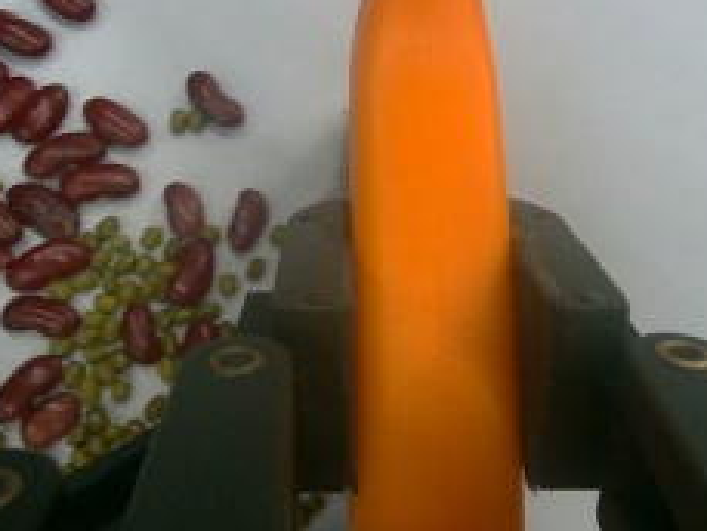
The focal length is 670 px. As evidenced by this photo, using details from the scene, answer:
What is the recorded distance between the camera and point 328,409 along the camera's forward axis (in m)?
0.08

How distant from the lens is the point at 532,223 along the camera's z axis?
0.10 m

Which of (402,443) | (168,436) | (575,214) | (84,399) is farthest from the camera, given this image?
(575,214)

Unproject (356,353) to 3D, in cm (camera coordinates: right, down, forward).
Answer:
(0.0, 1.1, 8.6)

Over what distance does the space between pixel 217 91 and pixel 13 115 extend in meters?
0.05

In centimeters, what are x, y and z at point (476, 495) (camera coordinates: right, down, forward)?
(1.5, 2.8, 8.2)

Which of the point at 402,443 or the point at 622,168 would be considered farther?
the point at 622,168

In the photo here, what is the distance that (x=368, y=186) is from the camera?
0.279ft

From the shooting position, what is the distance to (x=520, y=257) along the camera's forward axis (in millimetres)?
86

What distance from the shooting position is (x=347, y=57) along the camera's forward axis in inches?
6.87

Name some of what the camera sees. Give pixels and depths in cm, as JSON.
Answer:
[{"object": "beans", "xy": [47, 263], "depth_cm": 14.6}, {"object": "hand brush", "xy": [433, 125], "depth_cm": 8.2}]

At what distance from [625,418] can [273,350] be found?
0.129 feet

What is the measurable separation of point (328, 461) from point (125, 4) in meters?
0.14

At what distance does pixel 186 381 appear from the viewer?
0.07 meters

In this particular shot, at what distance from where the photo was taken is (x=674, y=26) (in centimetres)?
19.6

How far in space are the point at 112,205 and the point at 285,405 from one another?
10.4 centimetres

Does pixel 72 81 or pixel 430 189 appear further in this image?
pixel 72 81

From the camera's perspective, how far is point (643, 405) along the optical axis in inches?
2.65
